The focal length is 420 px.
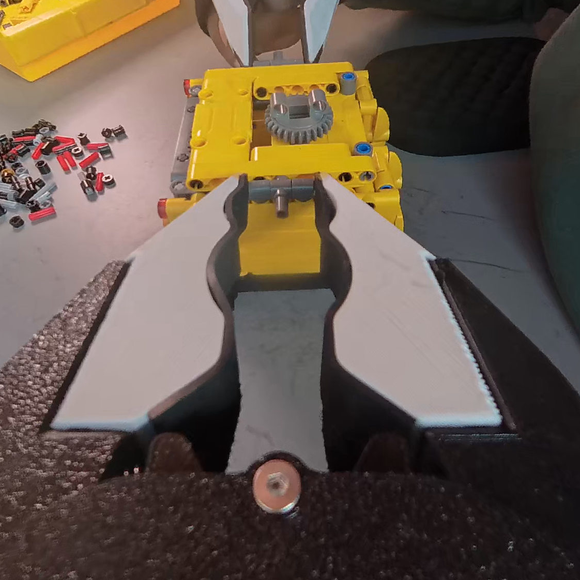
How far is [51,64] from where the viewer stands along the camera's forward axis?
0.352 metres

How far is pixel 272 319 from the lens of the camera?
0.237 metres

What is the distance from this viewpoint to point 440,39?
0.373 m

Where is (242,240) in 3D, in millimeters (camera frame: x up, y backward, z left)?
(22, -164, 19)

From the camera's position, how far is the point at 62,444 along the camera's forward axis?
0.212 feet

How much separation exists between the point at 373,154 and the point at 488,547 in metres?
0.137

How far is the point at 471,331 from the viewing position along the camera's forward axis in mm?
81

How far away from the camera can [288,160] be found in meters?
0.152

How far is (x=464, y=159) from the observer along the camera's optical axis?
11.46 inches

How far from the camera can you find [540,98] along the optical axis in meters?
0.246

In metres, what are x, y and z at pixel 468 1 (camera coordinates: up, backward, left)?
(0.272, -0.349, -0.166)

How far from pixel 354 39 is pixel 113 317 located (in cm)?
40.3

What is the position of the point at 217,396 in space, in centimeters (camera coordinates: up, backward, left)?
(-1.7, -7.4, 1.2)

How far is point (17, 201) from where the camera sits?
0.911 ft

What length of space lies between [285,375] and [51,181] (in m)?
0.215
